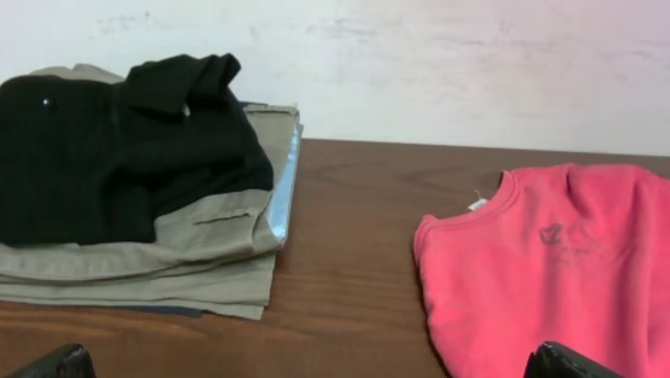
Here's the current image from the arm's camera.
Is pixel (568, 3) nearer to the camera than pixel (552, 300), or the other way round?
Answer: Pixel (552, 300)
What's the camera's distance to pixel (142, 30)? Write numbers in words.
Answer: Fifty-two centimetres
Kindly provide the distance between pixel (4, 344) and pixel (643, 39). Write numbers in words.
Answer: Seventy-two centimetres
